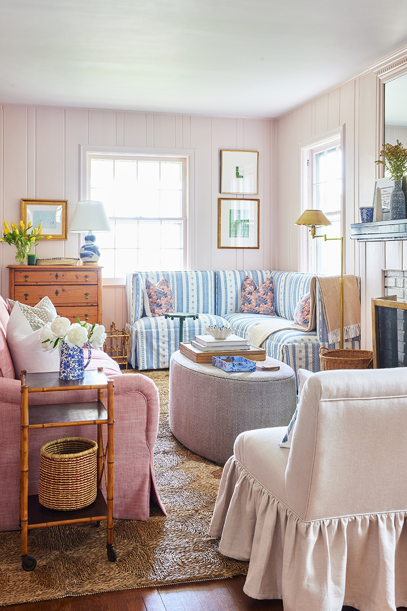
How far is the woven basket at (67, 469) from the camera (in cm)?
202.1
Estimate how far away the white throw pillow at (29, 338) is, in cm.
233.4
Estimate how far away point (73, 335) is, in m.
2.148
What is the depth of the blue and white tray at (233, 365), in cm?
297.7
